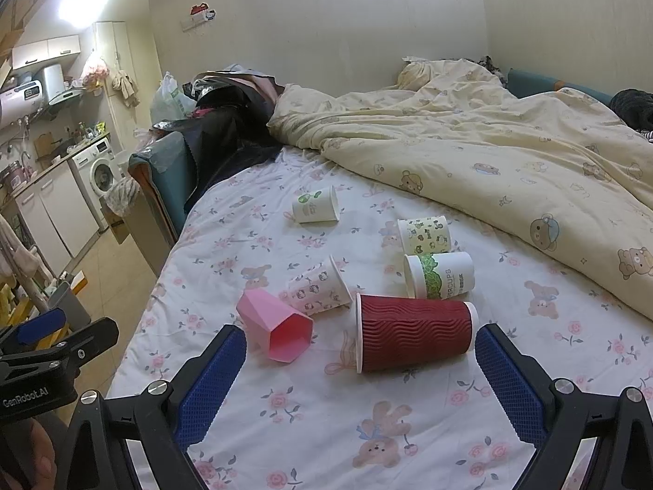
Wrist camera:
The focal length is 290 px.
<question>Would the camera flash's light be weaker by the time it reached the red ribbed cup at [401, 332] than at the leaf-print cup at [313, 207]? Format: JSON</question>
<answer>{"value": "no"}</answer>
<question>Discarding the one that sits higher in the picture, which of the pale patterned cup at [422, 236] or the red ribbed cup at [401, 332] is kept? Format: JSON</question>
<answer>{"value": "the red ribbed cup"}</answer>
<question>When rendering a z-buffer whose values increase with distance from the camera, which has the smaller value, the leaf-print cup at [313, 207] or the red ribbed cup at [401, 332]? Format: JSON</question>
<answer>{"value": "the red ribbed cup"}</answer>
